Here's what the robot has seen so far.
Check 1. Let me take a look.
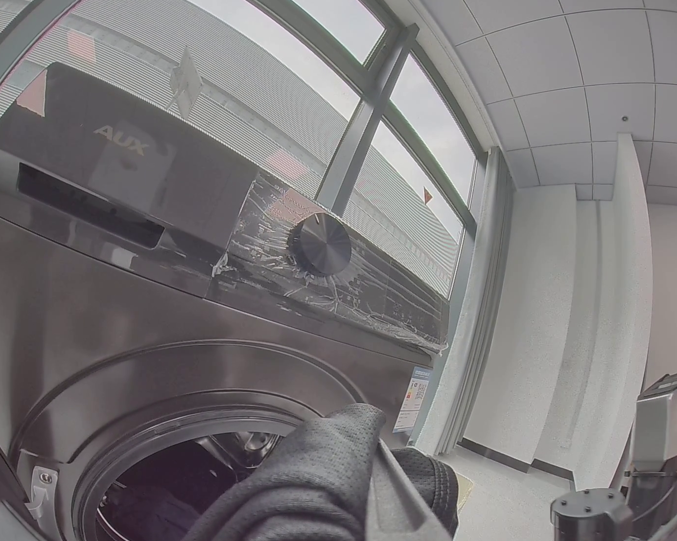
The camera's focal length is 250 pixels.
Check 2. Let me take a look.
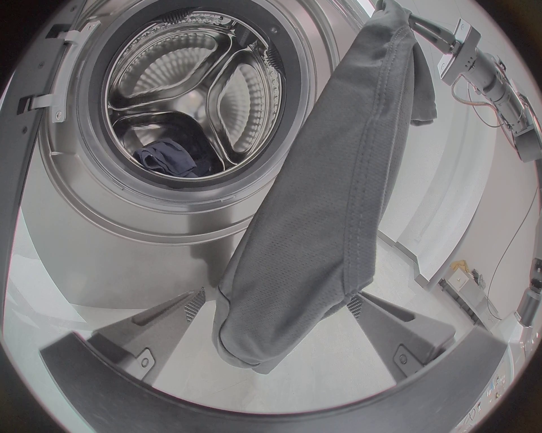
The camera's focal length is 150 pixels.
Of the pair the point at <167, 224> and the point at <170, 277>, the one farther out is the point at <170, 277>.
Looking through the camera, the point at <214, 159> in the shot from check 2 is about 44 cm away.
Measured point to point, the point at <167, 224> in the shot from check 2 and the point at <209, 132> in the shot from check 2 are 33 cm apart.
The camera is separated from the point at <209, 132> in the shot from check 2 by 38 cm.
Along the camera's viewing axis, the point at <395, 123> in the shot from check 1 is 143 cm out.
